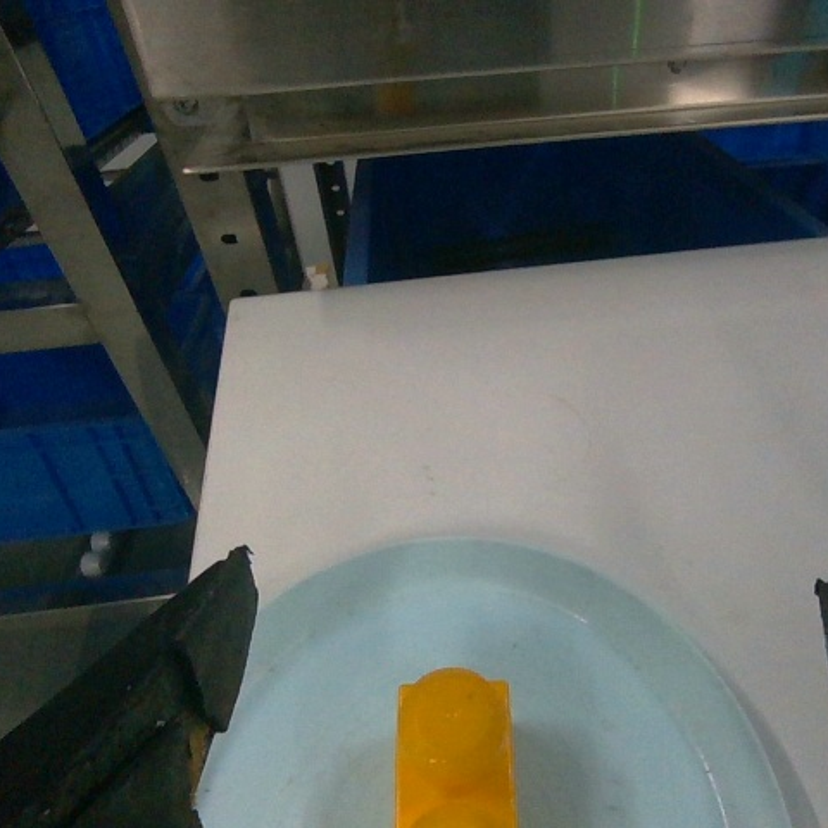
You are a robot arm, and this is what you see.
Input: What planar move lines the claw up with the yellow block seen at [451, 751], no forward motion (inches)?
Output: Left by 0.6 in / down by 3.2 in.
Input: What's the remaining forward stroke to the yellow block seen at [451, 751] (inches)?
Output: ~1.2 in.
